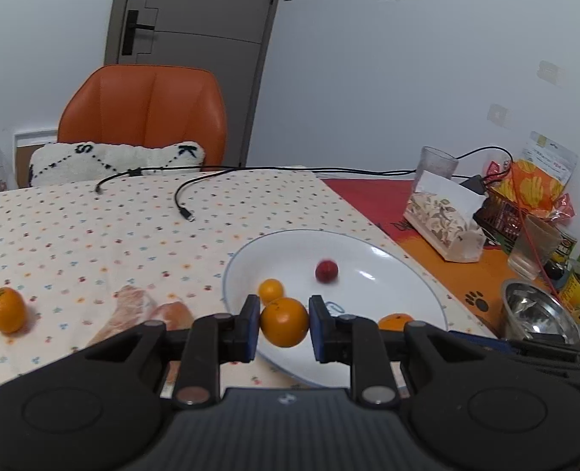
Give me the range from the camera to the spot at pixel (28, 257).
25.8 centimeters
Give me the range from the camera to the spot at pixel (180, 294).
28.2 centimeters
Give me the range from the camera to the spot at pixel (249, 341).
10.2 centimeters
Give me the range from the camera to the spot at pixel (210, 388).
6.3 centimeters
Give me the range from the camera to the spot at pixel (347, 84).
114.6 centimeters
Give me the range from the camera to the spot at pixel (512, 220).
59.2 centimeters
